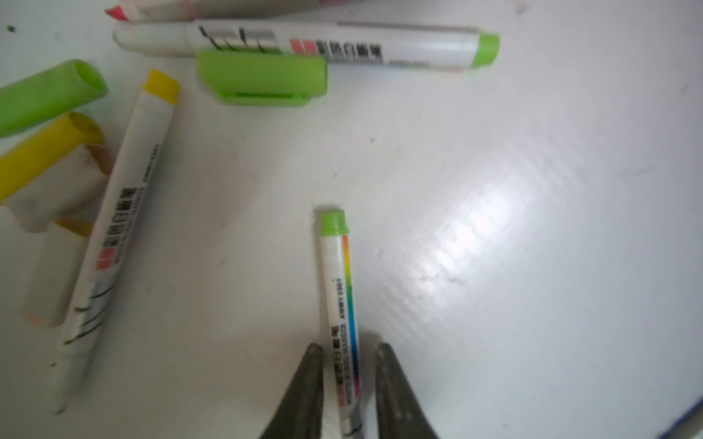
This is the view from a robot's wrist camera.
Query: Sliding the green pen cap at <74, 81> straight sideways out of the frame, which way is the shorter trip, left or right?
Result: left
Query: Compared with panning right, does panning the camera left carry less or more chance of the green pen cap at <74, 81> blocking the middle of the view?
Result: more
